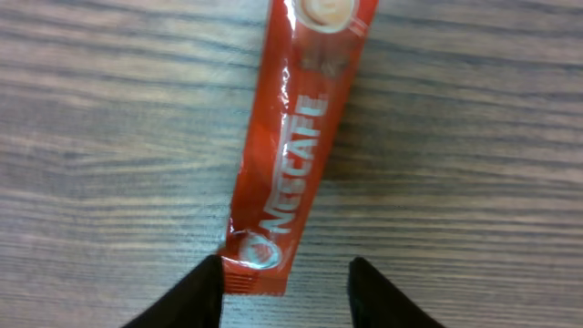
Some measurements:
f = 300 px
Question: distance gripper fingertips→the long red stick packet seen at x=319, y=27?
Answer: I'd put it at 73 millimeters.

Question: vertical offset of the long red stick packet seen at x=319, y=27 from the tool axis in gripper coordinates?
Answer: It's 71 millimeters up in the gripper's frame.

